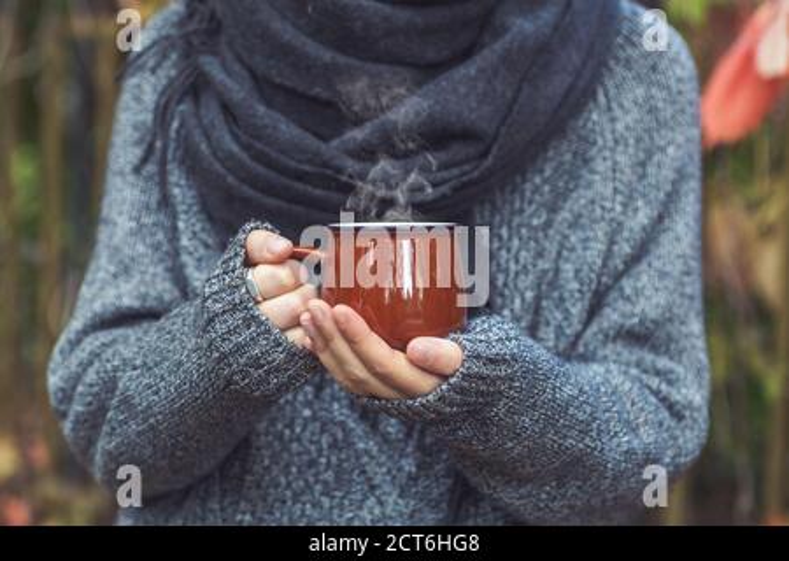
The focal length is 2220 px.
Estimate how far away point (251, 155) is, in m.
1.734
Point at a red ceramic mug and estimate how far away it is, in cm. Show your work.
Position in the image: (395, 277)
Edges: (297, 248), (462, 300)
Apparent size = sqrt((462 - 297)^2 + (300 - 248)^2) = 173 px
Actual size: about 12.0 cm
Depth = focal length * actual size / apparent size = 2220 * 12.0 / 173 = 154.0 cm
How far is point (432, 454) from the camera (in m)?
1.775
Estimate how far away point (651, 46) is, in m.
1.844
